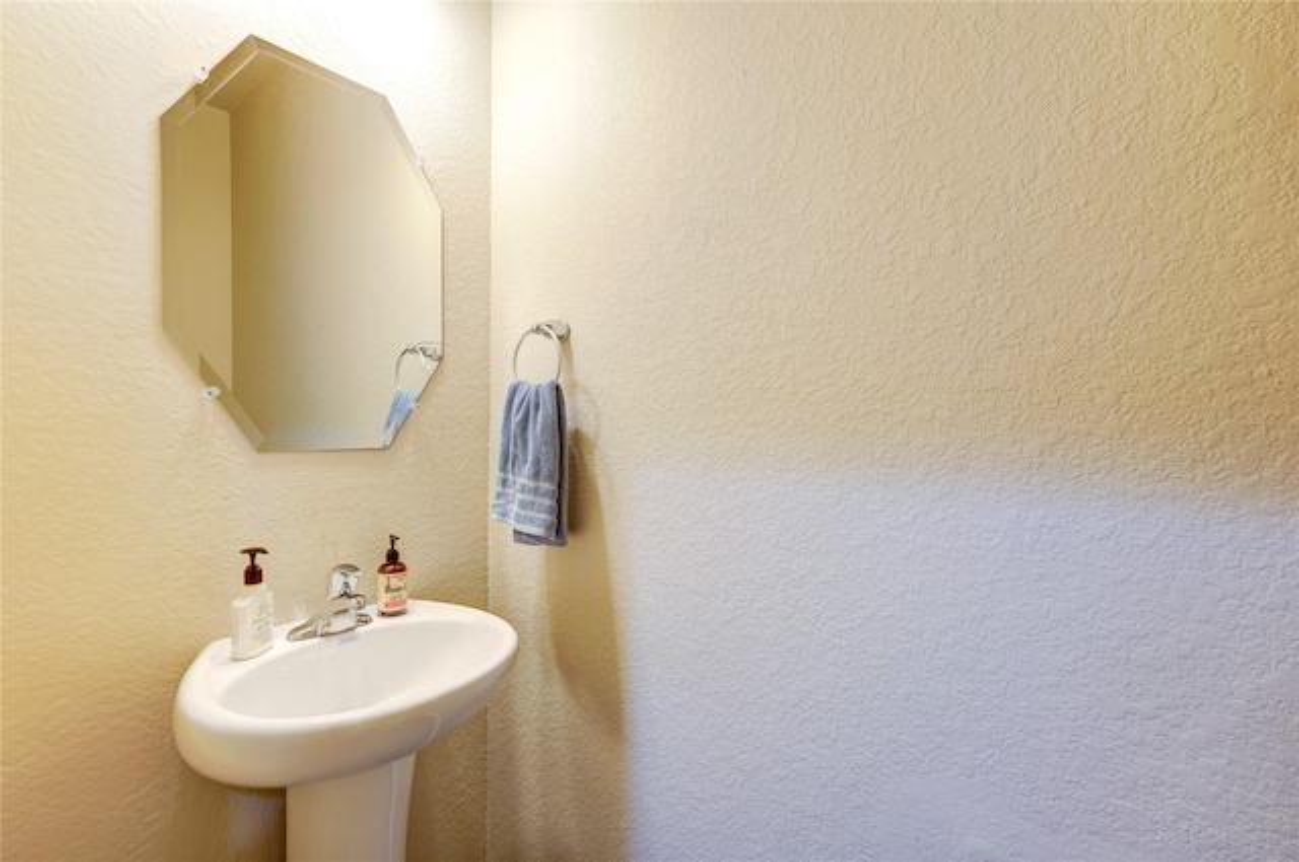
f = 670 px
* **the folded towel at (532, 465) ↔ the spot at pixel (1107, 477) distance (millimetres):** 959
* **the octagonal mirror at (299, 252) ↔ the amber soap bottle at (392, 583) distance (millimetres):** 673
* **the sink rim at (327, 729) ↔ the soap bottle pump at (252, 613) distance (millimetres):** 309
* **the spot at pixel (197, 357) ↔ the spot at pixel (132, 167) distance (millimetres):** 315
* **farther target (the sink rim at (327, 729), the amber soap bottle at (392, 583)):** amber soap bottle
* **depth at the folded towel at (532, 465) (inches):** 53
